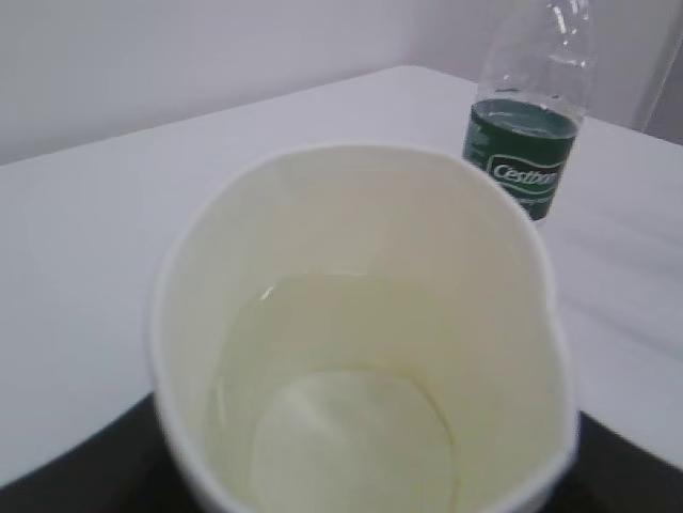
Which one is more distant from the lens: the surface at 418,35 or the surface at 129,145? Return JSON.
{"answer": "surface at 418,35"}
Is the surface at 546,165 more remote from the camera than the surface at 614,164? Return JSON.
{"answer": false}
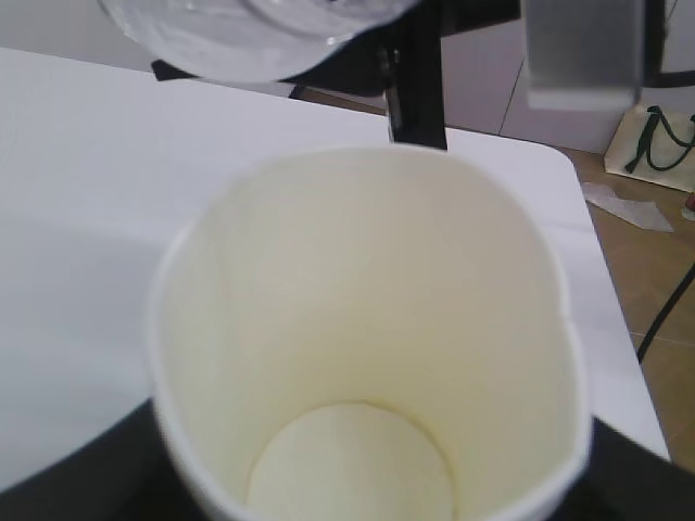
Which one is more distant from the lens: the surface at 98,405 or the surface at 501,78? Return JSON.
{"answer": "surface at 501,78"}
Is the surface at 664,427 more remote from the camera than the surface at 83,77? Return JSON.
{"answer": true}
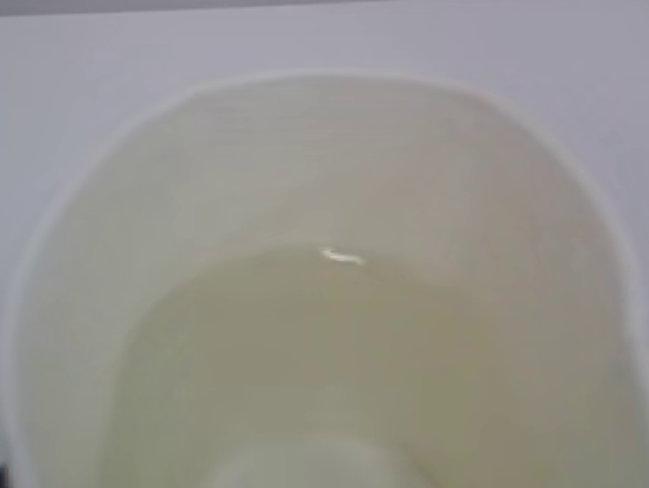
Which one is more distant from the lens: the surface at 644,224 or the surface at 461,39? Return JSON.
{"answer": "surface at 461,39"}
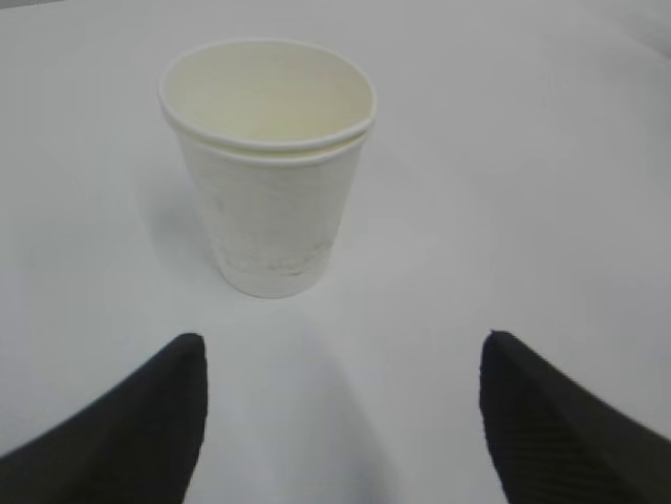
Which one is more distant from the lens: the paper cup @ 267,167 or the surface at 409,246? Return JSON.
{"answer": "surface at 409,246"}
